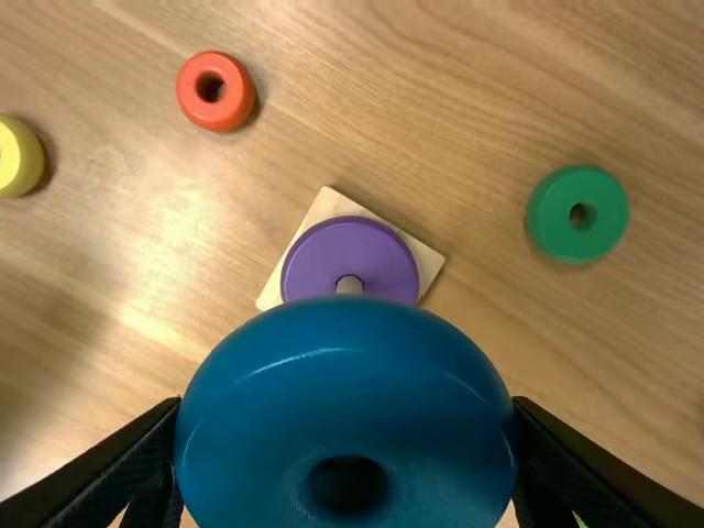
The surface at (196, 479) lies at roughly 8.1 cm from the camera.
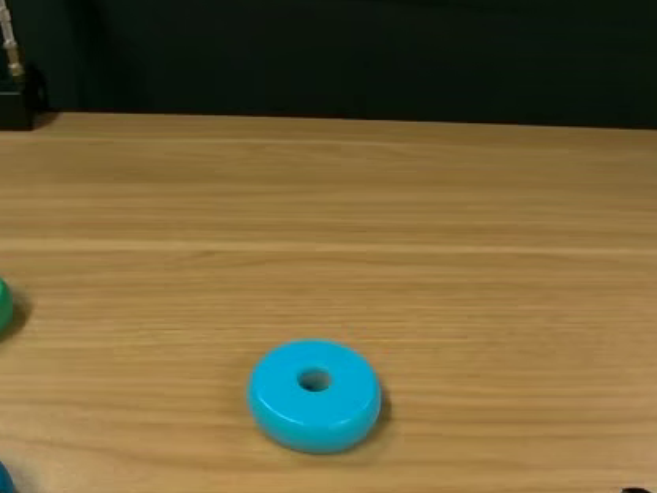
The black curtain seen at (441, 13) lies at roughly 64.2 cm from the camera.
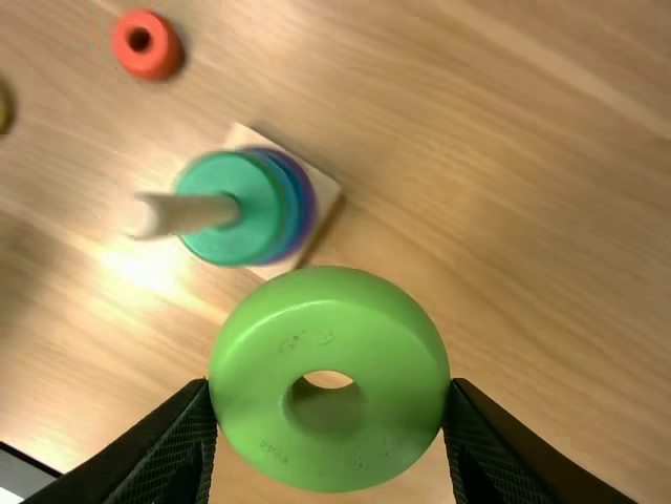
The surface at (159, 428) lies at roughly 6.9 cm from the camera.
